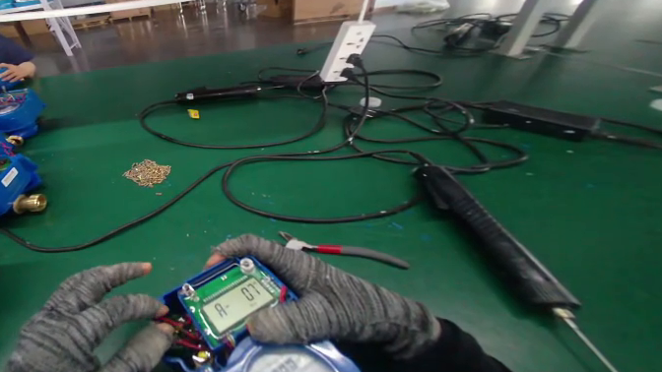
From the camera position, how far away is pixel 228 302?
9.87 inches

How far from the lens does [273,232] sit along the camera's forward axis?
0.428 m

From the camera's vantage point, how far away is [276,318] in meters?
0.237

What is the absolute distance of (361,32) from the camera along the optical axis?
24.71 inches

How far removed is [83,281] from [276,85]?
70.6cm

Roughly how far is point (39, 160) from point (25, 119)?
0.143 m

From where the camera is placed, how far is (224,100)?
0.697 meters

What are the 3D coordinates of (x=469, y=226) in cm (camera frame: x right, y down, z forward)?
(13.2, 4.9, 46.0)

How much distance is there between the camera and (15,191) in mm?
325

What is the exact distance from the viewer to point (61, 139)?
1.768 feet

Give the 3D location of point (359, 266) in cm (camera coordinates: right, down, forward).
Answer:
(2.2, 11.0, 42.1)

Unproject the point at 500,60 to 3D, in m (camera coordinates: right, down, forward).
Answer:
(0.439, -0.465, 1.054)

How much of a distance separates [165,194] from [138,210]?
53 millimetres

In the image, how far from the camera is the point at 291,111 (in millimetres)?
686

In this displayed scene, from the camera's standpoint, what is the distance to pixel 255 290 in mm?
262
